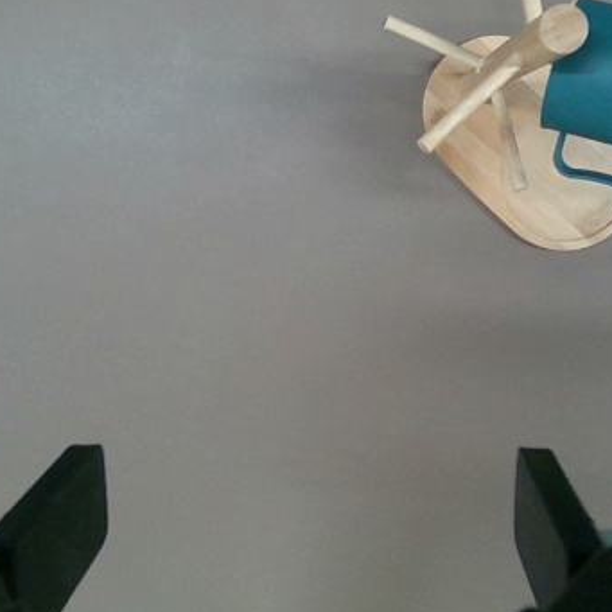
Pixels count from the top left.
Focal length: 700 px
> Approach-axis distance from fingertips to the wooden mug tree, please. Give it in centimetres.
23.1
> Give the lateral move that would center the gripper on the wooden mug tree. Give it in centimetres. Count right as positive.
8.4
